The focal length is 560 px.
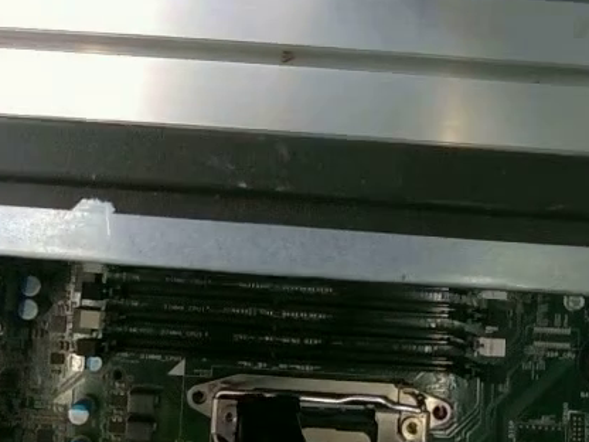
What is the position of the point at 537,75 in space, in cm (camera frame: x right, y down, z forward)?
(11.0, -6.6, 26.7)

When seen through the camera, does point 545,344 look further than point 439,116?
No

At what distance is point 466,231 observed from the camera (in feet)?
0.256

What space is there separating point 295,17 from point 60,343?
0.173m

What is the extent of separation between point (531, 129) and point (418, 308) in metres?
0.101

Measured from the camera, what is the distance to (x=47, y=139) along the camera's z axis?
71 millimetres

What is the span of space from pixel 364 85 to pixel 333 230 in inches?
7.61

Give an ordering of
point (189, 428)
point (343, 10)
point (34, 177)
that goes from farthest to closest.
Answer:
point (343, 10), point (189, 428), point (34, 177)

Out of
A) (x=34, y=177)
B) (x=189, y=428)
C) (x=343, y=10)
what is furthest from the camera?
(x=343, y=10)

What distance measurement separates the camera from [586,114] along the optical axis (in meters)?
0.266

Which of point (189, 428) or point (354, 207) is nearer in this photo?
point (354, 207)

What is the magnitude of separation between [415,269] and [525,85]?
0.219m

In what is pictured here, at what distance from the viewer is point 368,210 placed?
7.7 cm

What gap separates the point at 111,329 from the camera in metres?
0.211

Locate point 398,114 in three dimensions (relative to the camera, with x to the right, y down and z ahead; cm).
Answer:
(4.6, -4.8, 25.7)

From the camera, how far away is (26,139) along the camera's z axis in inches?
2.78

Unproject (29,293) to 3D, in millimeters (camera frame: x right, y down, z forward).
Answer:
(-101, 28, 204)

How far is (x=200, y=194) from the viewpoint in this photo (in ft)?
0.243

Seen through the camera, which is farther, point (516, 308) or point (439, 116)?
point (439, 116)

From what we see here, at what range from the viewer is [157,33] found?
0.809 ft

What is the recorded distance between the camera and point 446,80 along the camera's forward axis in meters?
0.262

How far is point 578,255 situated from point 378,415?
0.156 meters

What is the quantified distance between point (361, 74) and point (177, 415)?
0.166 meters
